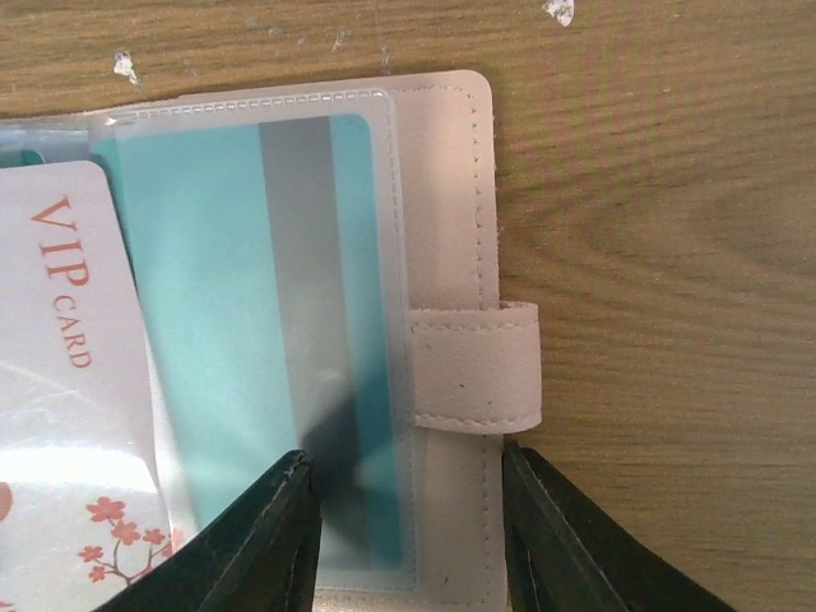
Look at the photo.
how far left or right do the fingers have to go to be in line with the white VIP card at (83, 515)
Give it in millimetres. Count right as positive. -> -66
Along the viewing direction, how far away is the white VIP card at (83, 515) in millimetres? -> 99
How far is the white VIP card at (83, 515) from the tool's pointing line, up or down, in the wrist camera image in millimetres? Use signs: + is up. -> -10
